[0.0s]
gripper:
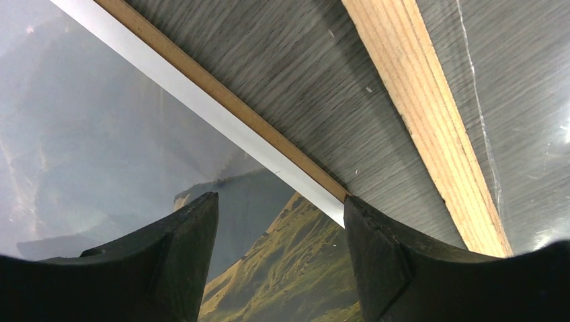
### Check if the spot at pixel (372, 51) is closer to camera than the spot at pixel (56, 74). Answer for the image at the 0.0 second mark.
Yes.

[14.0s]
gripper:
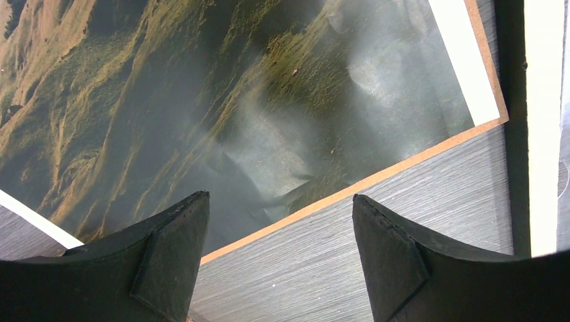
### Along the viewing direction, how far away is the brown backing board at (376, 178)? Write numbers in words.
Nineteen centimetres.

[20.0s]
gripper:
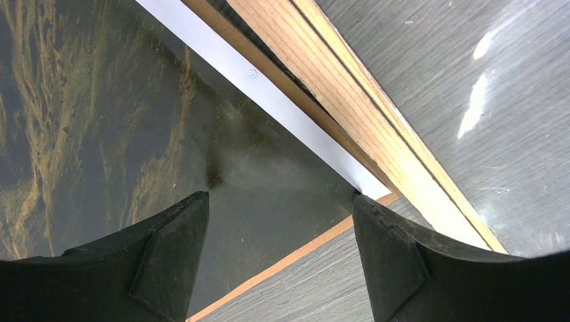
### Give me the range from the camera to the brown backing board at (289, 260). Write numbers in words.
Nineteen centimetres.

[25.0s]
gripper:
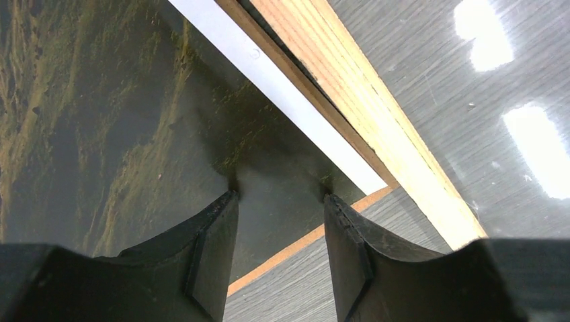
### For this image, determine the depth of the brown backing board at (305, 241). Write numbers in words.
Seventeen centimetres.

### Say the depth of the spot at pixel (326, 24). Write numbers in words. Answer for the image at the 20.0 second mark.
Ten centimetres.

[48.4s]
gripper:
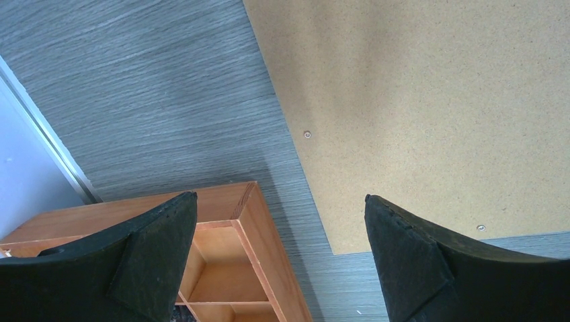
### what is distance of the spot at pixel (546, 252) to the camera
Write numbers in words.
Twenty-two centimetres.

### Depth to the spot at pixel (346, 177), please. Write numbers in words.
Twenty-two centimetres.

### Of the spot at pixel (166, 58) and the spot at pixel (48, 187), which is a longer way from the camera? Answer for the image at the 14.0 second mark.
The spot at pixel (48, 187).

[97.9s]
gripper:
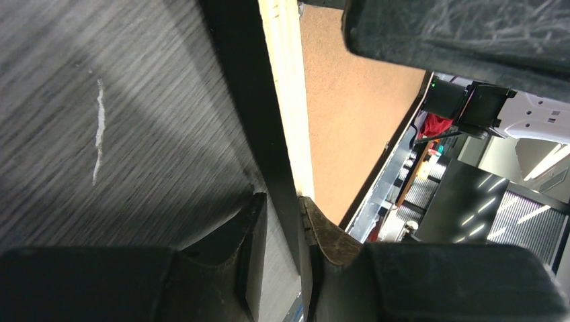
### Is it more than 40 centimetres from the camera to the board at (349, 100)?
No.

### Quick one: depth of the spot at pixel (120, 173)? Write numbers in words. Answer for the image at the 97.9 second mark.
Eight centimetres.

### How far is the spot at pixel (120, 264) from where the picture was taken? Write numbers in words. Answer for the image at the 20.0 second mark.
Seven centimetres.

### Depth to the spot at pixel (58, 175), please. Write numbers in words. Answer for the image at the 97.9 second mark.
Six centimetres.

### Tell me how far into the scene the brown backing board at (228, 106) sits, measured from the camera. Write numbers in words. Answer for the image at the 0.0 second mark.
Twelve centimetres.

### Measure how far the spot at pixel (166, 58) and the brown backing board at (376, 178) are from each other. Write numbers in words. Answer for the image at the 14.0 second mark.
Fourteen centimetres.

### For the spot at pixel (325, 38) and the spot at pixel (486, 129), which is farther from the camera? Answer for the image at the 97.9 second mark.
The spot at pixel (486, 129).

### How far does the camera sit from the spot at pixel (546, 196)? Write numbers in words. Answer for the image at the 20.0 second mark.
Fifteen centimetres.

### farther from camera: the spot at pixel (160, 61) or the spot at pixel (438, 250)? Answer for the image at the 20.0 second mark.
The spot at pixel (160, 61).

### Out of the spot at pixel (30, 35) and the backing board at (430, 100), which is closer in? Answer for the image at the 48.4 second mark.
The backing board at (430, 100).

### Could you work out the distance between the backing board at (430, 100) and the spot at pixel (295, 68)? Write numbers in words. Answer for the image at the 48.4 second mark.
Nine centimetres.

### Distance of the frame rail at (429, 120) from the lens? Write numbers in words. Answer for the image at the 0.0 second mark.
Eleven centimetres.

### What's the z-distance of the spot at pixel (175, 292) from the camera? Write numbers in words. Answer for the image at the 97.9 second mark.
Four centimetres.

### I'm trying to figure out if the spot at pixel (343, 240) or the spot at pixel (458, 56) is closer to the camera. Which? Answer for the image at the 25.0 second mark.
The spot at pixel (343, 240).

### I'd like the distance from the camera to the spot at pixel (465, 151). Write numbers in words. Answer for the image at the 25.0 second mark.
Fourteen centimetres.

